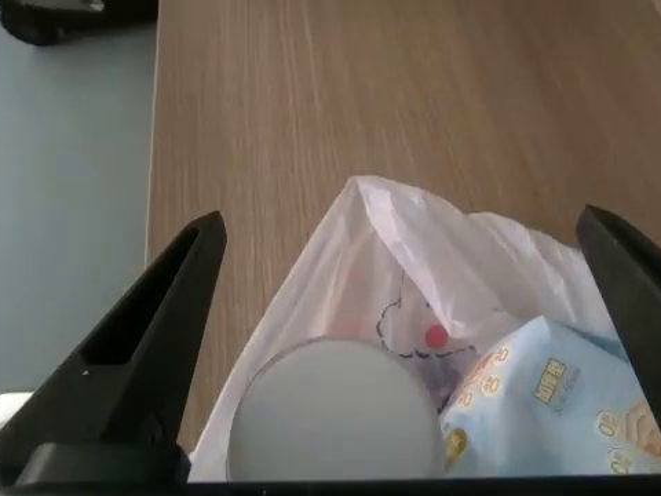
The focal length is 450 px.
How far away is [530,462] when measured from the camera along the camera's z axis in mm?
172

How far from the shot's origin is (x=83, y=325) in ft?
3.114

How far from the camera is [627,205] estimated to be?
31.3 cm

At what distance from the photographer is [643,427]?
0.168 m
